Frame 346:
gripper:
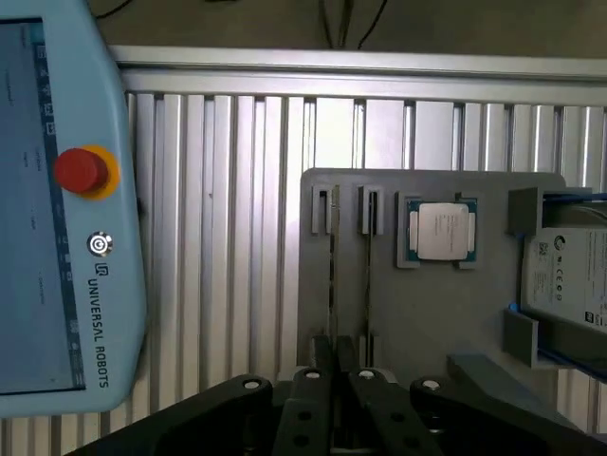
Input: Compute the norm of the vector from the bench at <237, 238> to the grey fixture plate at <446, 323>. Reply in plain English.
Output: approx 177 mm
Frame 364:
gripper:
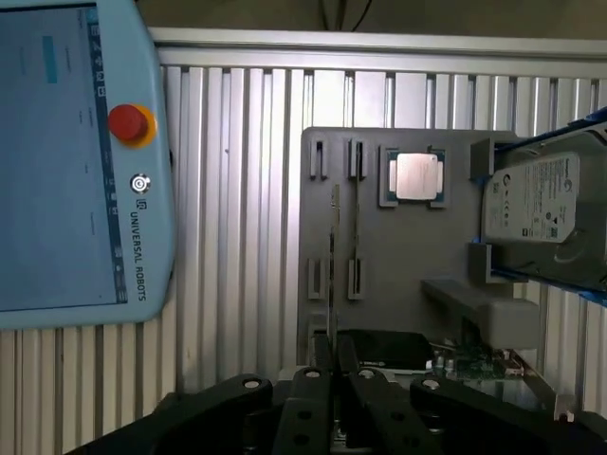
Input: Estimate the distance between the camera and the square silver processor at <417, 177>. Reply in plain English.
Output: That's 340 mm.
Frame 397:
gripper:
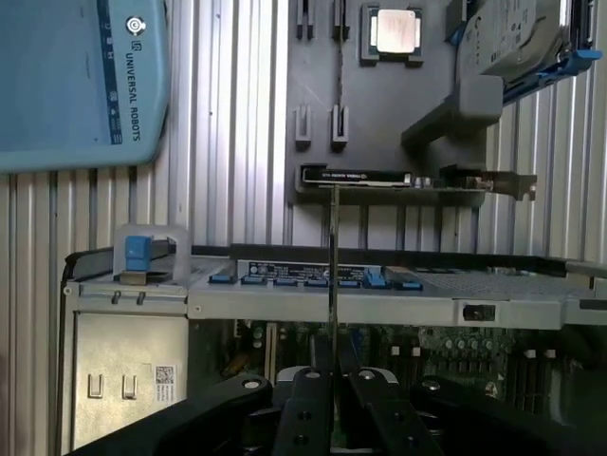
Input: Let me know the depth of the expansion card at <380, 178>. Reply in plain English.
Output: Depth: 308 mm.
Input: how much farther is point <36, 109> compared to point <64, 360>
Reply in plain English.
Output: Approximately 126 mm.
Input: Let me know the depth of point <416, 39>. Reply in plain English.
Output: It's about 366 mm away.
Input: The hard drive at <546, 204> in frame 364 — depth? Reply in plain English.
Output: It's 259 mm away.
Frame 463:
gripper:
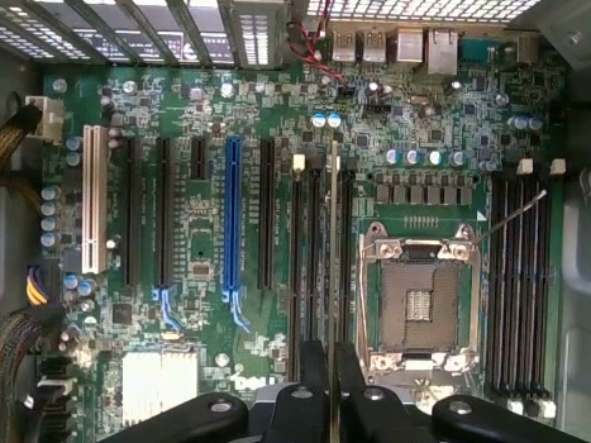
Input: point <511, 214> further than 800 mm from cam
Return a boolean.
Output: false
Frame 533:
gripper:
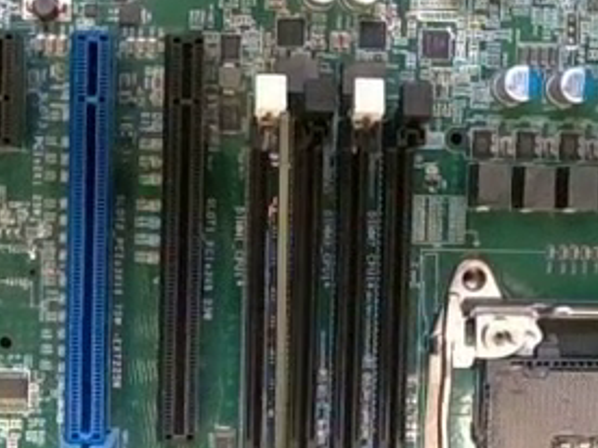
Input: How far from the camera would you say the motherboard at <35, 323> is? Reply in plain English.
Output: Around 190 mm.
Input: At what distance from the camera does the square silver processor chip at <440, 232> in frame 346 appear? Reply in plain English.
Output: Its depth is about 275 mm.
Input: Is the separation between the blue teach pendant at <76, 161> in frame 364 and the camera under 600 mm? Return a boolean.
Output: true
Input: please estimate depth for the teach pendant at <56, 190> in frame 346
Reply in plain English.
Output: The depth is 258 mm.
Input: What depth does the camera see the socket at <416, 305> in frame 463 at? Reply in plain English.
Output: Depth: 312 mm.
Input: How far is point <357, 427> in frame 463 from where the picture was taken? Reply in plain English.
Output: That's 100 mm.
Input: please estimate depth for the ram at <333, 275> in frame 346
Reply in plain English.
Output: It's roughly 288 mm from the lens.
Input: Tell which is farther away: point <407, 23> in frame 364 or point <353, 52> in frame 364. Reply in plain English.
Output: Point <407, 23> in frame 364 is deeper.
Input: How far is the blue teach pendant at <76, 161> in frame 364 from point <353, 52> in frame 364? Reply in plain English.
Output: That's roughly 277 mm.
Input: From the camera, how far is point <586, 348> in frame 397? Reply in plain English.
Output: Around 337 mm.
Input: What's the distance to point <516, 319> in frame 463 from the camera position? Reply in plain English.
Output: Point <516, 319> in frame 463 sits about 317 mm away.
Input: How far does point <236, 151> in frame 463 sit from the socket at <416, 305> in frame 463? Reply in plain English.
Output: Straight line: 146 mm.
